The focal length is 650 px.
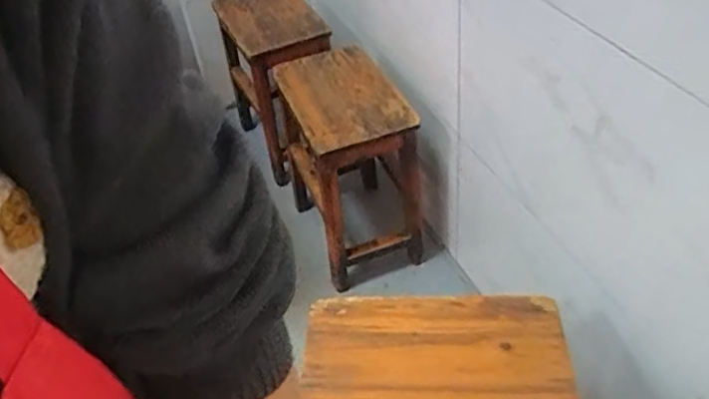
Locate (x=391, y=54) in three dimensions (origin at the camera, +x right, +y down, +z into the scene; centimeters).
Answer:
(9.1, -35.4, 159.2)

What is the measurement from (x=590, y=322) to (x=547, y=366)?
0.301 m

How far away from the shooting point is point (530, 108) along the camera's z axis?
113.5 cm

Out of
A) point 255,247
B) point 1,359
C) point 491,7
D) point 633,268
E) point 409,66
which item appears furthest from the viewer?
point 409,66

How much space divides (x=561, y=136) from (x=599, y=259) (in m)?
0.218

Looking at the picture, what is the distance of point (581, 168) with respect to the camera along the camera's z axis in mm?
1040

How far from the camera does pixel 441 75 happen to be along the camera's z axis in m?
1.401

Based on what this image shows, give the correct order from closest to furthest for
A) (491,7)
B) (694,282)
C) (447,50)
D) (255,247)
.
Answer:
(255,247) → (694,282) → (491,7) → (447,50)

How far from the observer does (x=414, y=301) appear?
1.019 meters

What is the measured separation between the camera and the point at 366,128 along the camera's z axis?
54.41 inches

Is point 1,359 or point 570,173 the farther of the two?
point 570,173

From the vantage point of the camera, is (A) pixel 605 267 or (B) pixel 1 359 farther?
(A) pixel 605 267

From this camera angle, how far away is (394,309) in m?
1.014

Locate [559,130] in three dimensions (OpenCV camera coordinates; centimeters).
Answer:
(33.6, -11.4, 106.8)

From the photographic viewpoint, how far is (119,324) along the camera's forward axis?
0.234 metres

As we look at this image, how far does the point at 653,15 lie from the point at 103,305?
74.1 centimetres

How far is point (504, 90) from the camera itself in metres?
1.200

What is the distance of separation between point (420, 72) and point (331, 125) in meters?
0.252

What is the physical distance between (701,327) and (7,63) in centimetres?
101.5

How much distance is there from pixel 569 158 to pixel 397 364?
17.17 inches

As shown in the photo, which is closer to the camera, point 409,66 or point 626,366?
point 626,366

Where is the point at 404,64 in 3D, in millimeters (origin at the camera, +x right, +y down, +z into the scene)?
(120, -322, 1552)

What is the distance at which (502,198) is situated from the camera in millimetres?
1313
